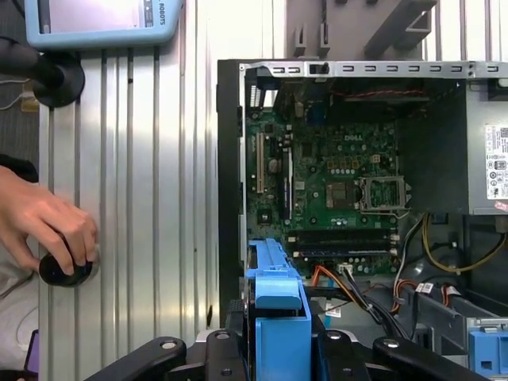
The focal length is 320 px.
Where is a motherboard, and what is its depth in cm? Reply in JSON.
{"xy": [327, 190], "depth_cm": 46.0}
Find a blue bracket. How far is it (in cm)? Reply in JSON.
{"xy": [282, 336], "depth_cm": 12.0}
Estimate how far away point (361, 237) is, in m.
0.45
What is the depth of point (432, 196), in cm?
38.6
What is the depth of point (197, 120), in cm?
48.1
